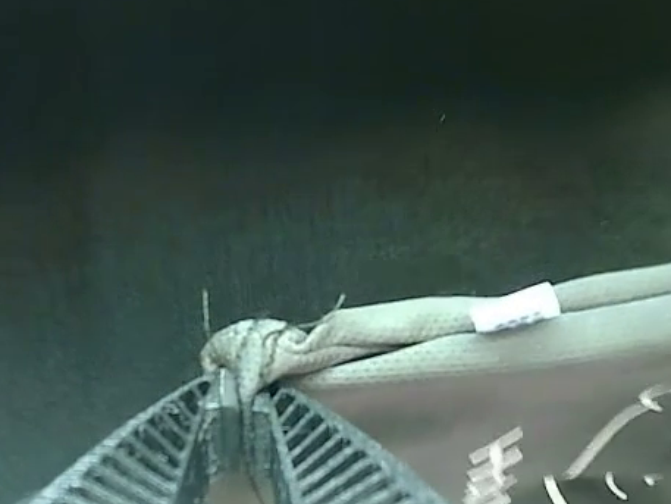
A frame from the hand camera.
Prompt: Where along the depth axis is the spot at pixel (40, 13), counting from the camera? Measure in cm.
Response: About 29.7 cm

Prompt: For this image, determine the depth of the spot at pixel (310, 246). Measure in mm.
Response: About 269 mm

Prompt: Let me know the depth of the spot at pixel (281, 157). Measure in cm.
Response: About 27.8 cm

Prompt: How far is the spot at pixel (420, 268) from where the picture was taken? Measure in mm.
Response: About 266 mm

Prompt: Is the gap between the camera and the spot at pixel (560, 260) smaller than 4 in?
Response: No

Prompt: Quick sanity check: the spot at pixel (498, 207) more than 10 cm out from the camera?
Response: Yes

